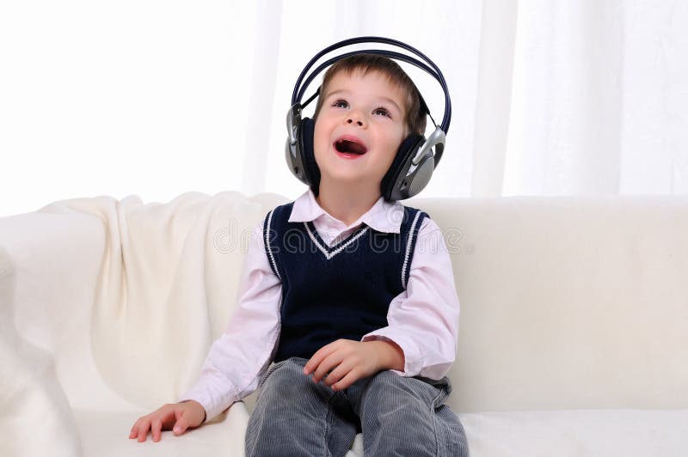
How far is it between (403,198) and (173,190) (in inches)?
48.0

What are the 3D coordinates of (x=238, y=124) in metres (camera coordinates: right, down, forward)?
(-0.34, -0.34, 2.30)

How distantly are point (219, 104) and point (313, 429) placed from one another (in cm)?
148

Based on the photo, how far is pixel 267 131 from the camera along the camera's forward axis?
7.38 feet

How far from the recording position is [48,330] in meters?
1.27

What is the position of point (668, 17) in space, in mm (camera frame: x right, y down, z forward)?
(979, -636, 2127)

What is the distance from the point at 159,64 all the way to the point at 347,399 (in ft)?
4.92

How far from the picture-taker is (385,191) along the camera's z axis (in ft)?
4.23

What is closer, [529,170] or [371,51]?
[371,51]

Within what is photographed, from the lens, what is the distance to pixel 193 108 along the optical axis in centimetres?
227

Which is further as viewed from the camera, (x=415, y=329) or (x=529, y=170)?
(x=529, y=170)

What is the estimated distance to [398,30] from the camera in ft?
7.21

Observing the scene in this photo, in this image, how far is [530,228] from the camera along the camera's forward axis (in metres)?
1.48

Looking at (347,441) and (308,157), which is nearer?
(347,441)

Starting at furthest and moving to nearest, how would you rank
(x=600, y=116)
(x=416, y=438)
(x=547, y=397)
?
1. (x=600, y=116)
2. (x=547, y=397)
3. (x=416, y=438)

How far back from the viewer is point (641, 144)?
2182 mm

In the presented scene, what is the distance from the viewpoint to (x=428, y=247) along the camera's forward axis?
128 cm

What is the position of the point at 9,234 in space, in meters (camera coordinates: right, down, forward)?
(-0.58, 0.01, 1.23)

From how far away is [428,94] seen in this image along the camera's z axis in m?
2.18

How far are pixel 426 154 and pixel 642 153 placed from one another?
48.7 inches

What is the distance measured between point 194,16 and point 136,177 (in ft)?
1.81

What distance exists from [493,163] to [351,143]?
1026mm

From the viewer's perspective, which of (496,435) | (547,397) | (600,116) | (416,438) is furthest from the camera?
(600,116)
